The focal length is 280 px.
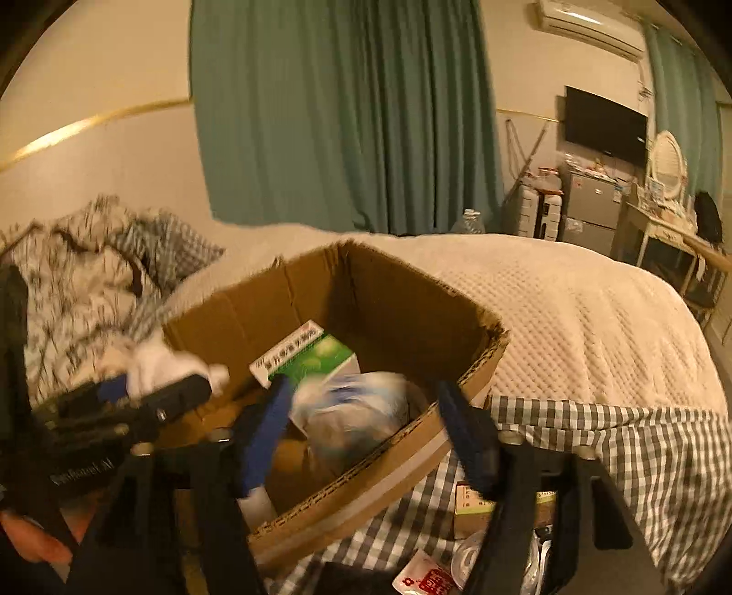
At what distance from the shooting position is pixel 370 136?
1907mm

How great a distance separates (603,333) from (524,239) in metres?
0.256

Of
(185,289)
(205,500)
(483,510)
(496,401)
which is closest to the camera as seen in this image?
(205,500)

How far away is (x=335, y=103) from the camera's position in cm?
141.7

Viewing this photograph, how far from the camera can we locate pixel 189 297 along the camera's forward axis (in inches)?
19.78

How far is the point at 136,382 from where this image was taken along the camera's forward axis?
0.457ft

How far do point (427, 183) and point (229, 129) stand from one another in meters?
1.612

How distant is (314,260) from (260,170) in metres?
0.979

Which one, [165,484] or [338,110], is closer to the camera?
[165,484]

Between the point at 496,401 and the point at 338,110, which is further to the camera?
the point at 338,110

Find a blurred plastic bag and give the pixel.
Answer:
(357,412)

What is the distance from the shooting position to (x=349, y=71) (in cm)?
140.8

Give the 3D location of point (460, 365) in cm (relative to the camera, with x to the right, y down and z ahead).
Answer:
(8.5, 5.2, 24.2)

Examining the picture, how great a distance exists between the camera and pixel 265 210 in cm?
113.6

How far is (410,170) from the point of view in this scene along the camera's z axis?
203.7 cm

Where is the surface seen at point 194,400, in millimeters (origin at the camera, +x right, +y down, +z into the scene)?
(-90, 49, 123)

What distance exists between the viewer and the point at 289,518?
0.105 metres

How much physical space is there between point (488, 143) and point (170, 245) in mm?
2018
